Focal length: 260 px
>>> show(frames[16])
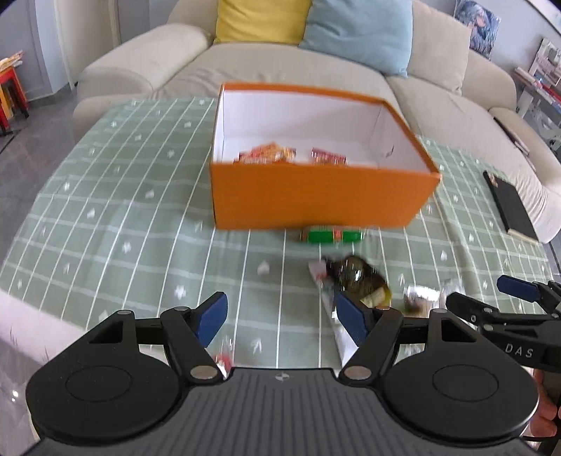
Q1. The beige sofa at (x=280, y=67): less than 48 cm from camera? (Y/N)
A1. N.

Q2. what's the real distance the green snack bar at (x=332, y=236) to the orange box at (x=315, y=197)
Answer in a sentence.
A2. A straight line from the green snack bar at (x=332, y=236) to the orange box at (x=315, y=197) would be 6.5 cm long.

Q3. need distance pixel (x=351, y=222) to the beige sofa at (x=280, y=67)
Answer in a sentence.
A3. Taking depth into account, pixel (x=351, y=222) and the beige sofa at (x=280, y=67) are 62.3 cm apart.

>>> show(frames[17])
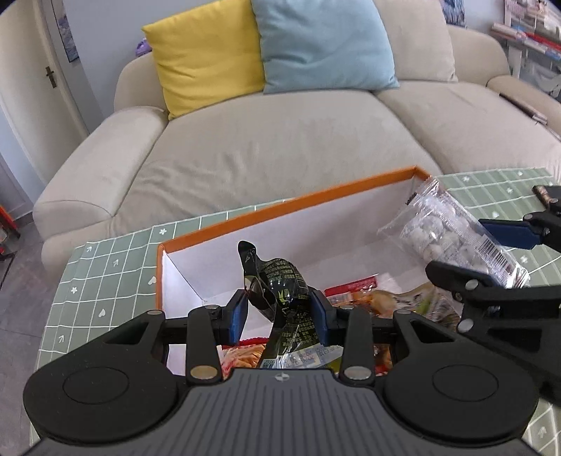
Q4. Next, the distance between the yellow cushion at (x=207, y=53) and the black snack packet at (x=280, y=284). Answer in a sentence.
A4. The real-world distance between the yellow cushion at (x=207, y=53) and the black snack packet at (x=280, y=284) is approximately 90.7 cm.

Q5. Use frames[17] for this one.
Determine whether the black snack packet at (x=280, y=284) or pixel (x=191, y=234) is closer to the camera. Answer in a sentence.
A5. Depth-wise, of the black snack packet at (x=280, y=284) and pixel (x=191, y=234), the nearer is the black snack packet at (x=280, y=284).

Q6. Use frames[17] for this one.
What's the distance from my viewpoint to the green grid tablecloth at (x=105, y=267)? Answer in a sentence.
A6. Seen from the camera, the green grid tablecloth at (x=105, y=267) lies at a depth of 39.5 cm.

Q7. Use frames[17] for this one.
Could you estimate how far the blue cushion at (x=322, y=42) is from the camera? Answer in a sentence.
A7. Along the camera's viewing axis, the blue cushion at (x=322, y=42) is 66.1 cm out.

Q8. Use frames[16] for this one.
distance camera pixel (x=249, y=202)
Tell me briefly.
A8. In camera coordinates, pixel (x=249, y=202) has a depth of 30.4 cm.

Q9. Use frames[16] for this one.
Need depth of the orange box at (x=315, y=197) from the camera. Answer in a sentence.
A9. From where the picture was taken, the orange box at (x=315, y=197) is about 30.8 cm away.

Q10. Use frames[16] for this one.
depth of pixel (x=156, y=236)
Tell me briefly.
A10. Pixel (x=156, y=236) lies at roughly 33.1 cm from the camera.

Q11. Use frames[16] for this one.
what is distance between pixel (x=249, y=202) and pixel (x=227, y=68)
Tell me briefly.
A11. As the crow flies, pixel (x=249, y=202) to pixel (x=227, y=68) is 60.6 cm.

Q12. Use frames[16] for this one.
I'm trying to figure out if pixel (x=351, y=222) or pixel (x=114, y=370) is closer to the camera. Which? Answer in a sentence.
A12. In the comparison between pixel (x=351, y=222) and pixel (x=114, y=370), the closer to the camera is pixel (x=114, y=370).

